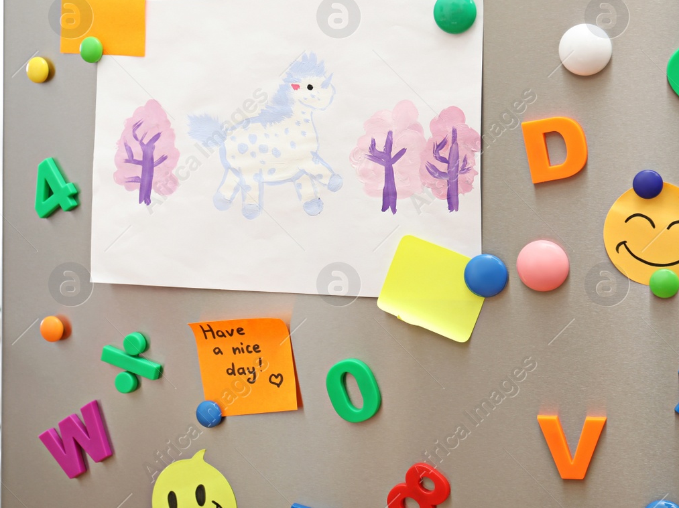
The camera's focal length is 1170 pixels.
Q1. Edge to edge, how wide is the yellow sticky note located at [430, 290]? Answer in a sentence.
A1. The yellow sticky note located at [430, 290] has a width of 6.9 cm.

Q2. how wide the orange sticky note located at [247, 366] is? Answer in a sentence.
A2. The orange sticky note located at [247, 366] is approximately 8.3 cm in width.

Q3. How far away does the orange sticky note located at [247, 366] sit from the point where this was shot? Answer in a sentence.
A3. The camera depth at the orange sticky note located at [247, 366] is 92.9 cm.

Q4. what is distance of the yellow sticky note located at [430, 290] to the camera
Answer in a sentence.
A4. The camera sees the yellow sticky note located at [430, 290] at a depth of 87.9 cm.

